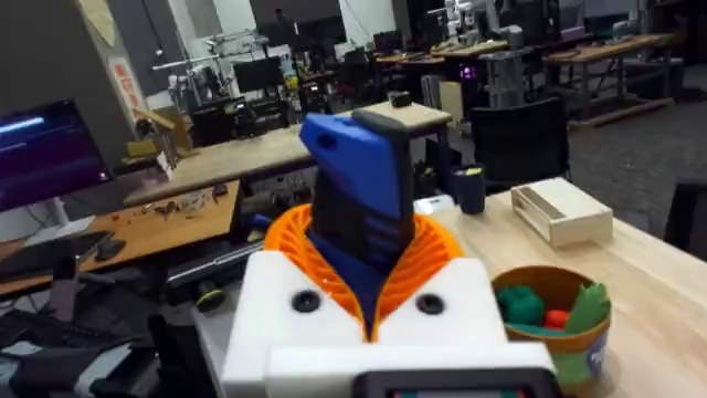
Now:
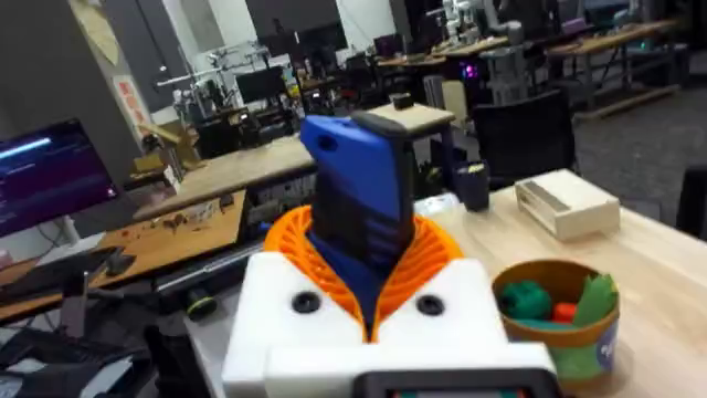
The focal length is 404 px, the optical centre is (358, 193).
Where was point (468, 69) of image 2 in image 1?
[467, 70]
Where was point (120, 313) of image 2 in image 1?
[111, 299]
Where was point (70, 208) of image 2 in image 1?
[60, 190]
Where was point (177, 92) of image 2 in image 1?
[172, 77]
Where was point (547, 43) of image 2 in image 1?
[546, 49]
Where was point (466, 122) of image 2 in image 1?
[462, 123]
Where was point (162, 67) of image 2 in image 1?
[159, 51]
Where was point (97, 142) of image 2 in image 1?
[90, 123]
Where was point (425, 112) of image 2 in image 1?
[422, 111]
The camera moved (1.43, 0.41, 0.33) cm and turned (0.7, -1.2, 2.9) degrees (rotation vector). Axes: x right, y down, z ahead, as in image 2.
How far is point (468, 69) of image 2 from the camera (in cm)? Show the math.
Same point in image 1: (467, 70)
Lens distortion: small
Corrected for the turn = (467, 70) rotated by (-0.7, 1.2, -2.9) degrees = (469, 69)
Parallax in x = 469 - 468 = 1 px, too small to triangulate
Depth by eye ≈ 415.9 cm
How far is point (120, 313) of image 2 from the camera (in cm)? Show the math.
Same point in image 1: (111, 299)
Lens distortion: small
Corrected for the turn = (111, 299) rotated by (-0.7, 1.2, -2.9) degrees = (127, 315)
Parallax in x = 127 - 120 = 7 px, too small to triangulate
Depth by eye ≈ 91.3 cm
